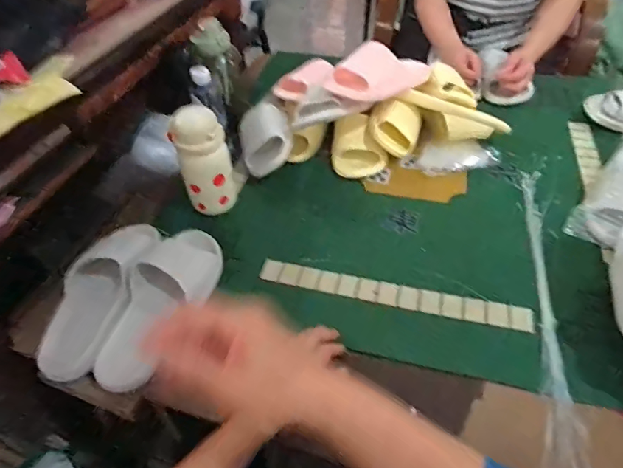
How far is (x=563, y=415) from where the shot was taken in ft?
1.543

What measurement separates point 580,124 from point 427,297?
1.983 feet

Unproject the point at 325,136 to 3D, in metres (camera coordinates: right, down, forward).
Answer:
(0.029, -0.207, 0.875)

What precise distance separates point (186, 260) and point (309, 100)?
37.6 centimetres

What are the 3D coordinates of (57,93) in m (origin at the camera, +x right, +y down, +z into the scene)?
(-0.340, -0.188, 0.547)

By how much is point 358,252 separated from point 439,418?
282 millimetres

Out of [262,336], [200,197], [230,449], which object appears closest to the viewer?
[262,336]

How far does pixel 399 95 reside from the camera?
750 millimetres

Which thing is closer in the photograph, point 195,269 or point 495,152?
point 195,269

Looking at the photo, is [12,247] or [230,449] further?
[12,247]

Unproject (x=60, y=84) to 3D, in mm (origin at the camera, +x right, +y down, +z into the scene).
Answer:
(-342, -203, 556)

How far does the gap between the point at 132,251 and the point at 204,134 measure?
0.209 m

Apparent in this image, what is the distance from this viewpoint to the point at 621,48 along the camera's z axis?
84.47 inches

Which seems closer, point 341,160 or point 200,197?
point 200,197

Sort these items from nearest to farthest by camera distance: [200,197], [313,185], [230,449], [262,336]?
1. [262,336]
2. [230,449]
3. [200,197]
4. [313,185]

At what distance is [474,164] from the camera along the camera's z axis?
31.58 inches

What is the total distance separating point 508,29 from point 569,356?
93.1 cm

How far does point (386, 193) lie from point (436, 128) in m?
0.185

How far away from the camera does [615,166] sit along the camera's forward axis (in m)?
0.740

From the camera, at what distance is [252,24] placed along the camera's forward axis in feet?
4.916

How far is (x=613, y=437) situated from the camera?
0.458 meters

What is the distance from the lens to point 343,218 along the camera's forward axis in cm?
74.0

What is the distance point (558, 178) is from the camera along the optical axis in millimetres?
766
